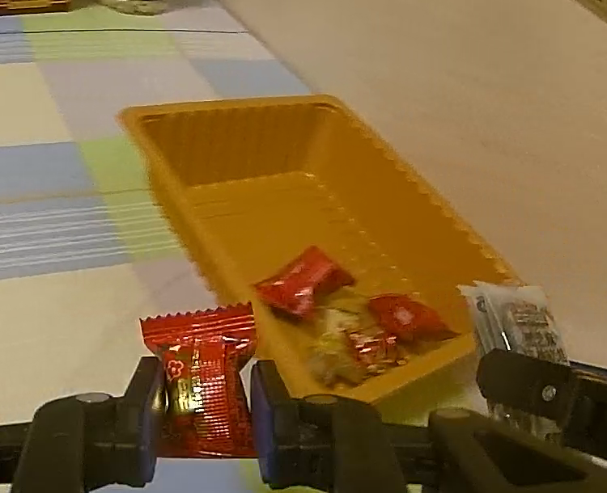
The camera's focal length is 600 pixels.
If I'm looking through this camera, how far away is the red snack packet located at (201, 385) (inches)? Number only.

5.9

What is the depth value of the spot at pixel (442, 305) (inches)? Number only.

18.1

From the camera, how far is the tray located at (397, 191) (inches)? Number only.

19.2

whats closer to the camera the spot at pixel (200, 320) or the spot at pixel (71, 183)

spot at pixel (200, 320)

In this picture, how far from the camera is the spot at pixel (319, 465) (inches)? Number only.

3.9

